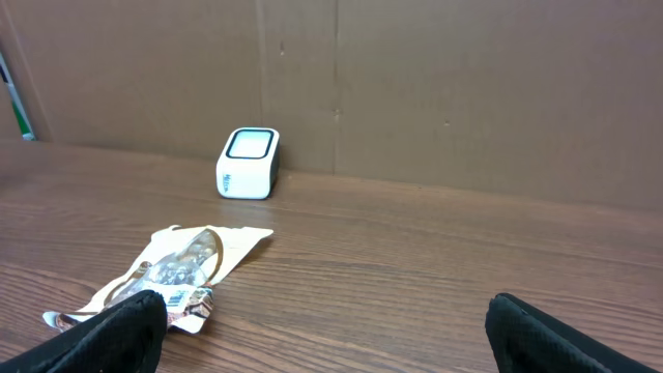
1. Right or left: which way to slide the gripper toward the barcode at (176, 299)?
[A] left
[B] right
A
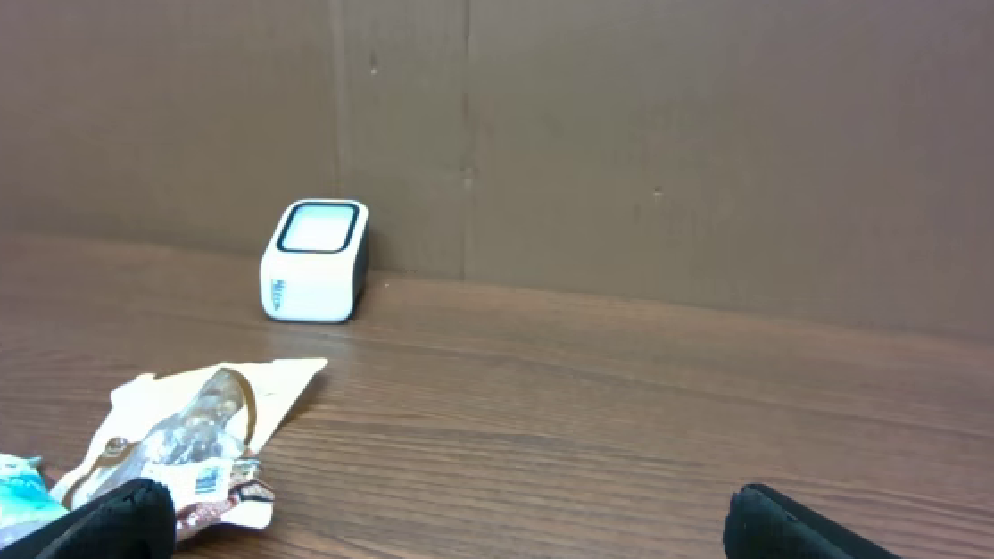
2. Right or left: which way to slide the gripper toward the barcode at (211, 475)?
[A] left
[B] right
A
